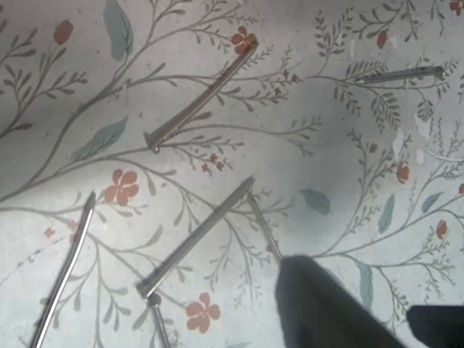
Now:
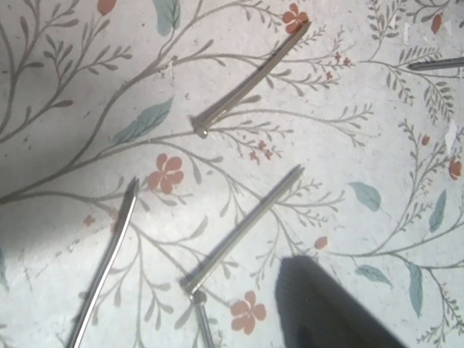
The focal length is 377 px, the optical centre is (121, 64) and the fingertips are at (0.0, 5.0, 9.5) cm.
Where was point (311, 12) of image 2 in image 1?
[259, 33]
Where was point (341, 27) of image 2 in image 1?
[289, 46]
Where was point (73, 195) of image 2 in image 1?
[34, 210]
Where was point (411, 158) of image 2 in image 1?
[360, 165]
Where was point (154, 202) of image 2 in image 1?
[110, 213]
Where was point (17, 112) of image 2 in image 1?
out of view
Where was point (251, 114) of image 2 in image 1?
[203, 129]
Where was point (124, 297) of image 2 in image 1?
[83, 302]
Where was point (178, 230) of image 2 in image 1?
[134, 238]
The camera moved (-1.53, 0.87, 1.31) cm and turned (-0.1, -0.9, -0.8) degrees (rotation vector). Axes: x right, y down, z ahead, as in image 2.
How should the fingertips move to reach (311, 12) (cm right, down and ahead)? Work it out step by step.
In image 1: (259, 33)
Lens distortion: small
With the camera's turn undone = (259, 33) rotated by (0.1, 0.9, 0.8) degrees = (266, 34)
Shift in x = 266 − 311 = -45 px
Pixels from centre = 266 − 121 = 145 px
Depth = (focal length × move right − pixels from centre × move ahead) ÷ shift = (377 × (-1.53) − 145 × 1.31) ÷ (-45) = (-576.81 − 189.95) ÷ (-45) = -766.76 ÷ (-45) = 17.0 cm
Right of the camera = (x − centre x) × depth ÷ focal length = (311 − 121) × 17.0 ÷ 377 = 8.6 cm
Down from the camera = (y − centre y) × depth ÷ focal length = (12 − 64) × 17.0 ÷ 377 = -2.3 cm
Offset = (right, down, depth) − fingertips = (8.6, -2.3, 17.0) − (0.0, 5.0, 9.5) = (8.6, -7.3, 7.5) cm
Between the fingers? no
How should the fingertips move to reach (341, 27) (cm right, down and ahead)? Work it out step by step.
In image 1: (289, 46)
Lens distortion: small
With the camera's turn undone = (289, 46) rotated by (0.1, 0.9, 0.8) degrees = (296, 48)
Shift in x = 296 − 341 = -45 px
Pixels from centre = 296 − 121 = 175 px
Depth = (focal length × move right − pixels from centre × move ahead) ÷ shift = (377 × (-1.53) − 175 × 1.31) ÷ (-45) = (-576.81 − 229.25) ÷ (-45) = -806.06 ÷ (-45) = 17.9 cm
Right of the camera ≈ 10.5 cm
Down from the camera ≈ -1.6 cm
Offset = (right, down, depth) − fingertips = (10.5, -1.6, 17.9) − (0.0, 5.0, 9.5) = (10.5, -6.6, 8.4) cm
Between the fingers? no
